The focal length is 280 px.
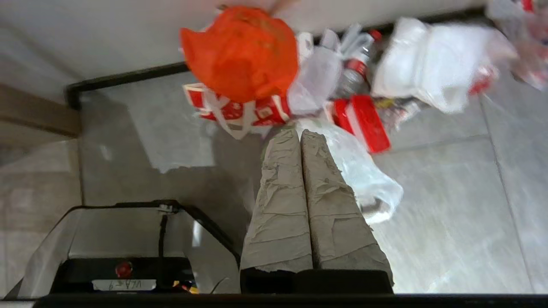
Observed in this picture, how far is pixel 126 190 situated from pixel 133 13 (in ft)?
1.606

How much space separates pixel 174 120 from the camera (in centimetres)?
84.1

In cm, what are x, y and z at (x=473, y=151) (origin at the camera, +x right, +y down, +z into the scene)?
(56.9, -1.4, 78.7)

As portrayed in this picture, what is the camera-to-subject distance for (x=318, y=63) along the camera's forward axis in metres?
0.758

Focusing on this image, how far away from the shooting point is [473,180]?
77.7 centimetres

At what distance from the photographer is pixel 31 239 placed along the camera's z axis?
32.05 inches

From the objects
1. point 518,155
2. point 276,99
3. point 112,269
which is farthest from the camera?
point 518,155

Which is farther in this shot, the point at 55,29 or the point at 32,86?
the point at 32,86

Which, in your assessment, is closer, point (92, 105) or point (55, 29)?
point (55, 29)

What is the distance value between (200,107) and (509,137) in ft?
2.820

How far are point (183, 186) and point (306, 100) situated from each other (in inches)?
17.02

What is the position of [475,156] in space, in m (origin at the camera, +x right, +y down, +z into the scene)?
(0.572, -0.001, 0.785)

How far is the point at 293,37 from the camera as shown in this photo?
0.599 m

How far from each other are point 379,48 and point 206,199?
646 millimetres

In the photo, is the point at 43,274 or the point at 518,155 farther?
the point at 518,155

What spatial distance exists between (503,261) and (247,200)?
0.718 metres

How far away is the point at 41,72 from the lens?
738 mm

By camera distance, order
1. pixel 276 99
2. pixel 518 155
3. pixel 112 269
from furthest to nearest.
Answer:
pixel 518 155 > pixel 276 99 > pixel 112 269

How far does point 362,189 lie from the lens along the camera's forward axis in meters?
0.693

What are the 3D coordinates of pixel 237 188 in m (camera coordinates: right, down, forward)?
(-0.106, 0.094, 0.806)

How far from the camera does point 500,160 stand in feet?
2.560

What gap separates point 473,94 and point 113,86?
1090mm

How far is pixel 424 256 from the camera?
2.490 ft
